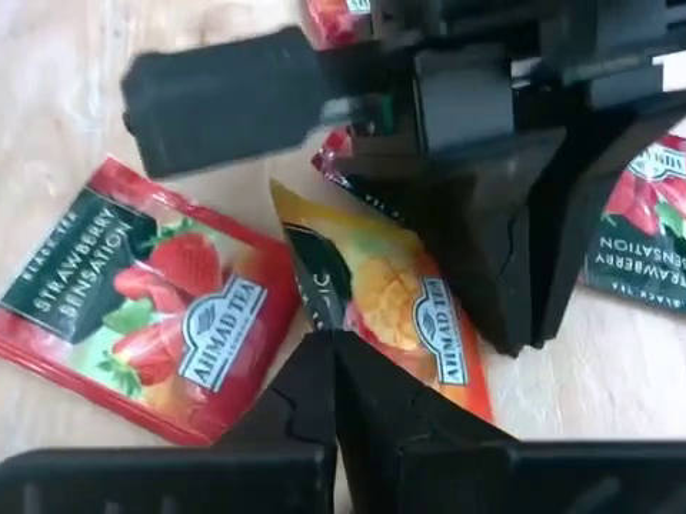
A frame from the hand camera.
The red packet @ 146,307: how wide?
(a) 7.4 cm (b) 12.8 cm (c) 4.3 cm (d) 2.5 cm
a
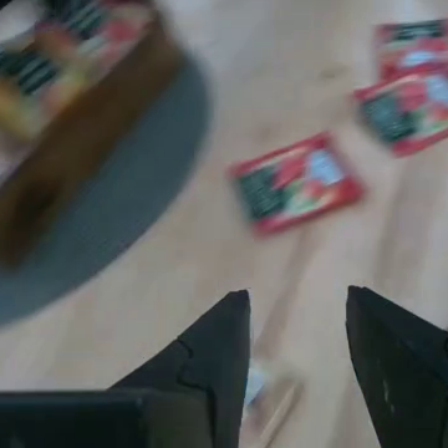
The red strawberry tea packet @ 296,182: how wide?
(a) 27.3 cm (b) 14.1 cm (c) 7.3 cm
c
